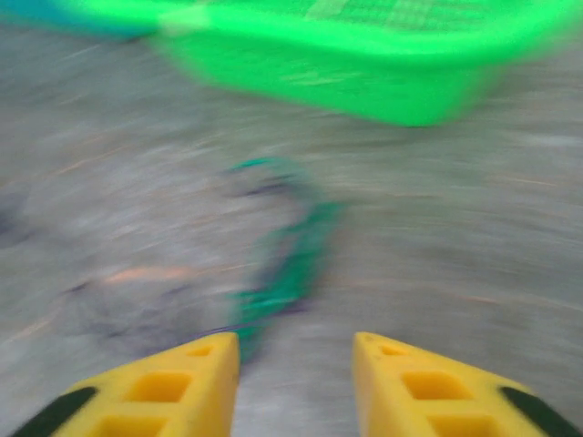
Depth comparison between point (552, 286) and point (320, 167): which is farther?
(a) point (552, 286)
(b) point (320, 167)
b
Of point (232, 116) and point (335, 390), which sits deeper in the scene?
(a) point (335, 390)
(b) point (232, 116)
b
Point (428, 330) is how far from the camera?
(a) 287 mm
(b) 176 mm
b
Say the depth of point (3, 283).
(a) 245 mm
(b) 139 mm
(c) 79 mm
a
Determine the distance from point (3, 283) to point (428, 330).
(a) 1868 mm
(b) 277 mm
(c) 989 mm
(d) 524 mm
b
